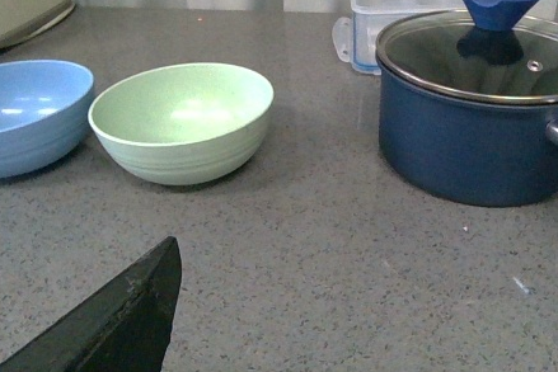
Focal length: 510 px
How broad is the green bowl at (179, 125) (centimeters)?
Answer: 12.4 cm.
